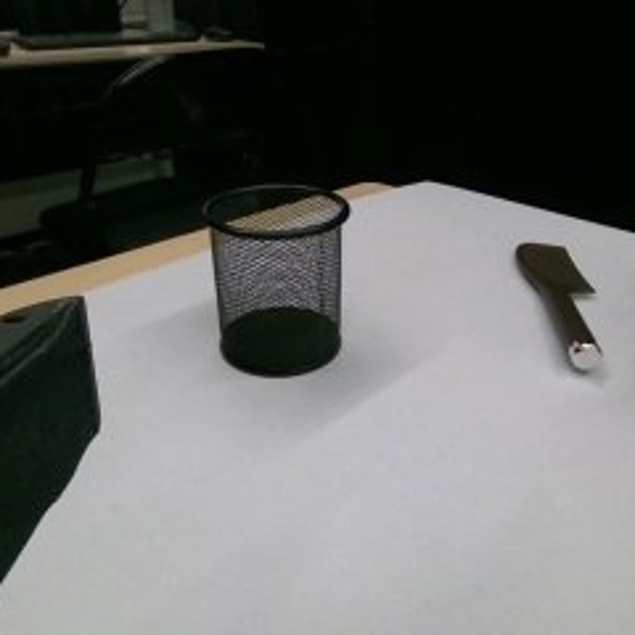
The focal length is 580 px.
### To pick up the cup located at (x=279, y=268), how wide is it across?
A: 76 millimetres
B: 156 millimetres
A: 76 millimetres

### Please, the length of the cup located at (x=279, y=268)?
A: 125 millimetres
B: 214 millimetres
A: 125 millimetres

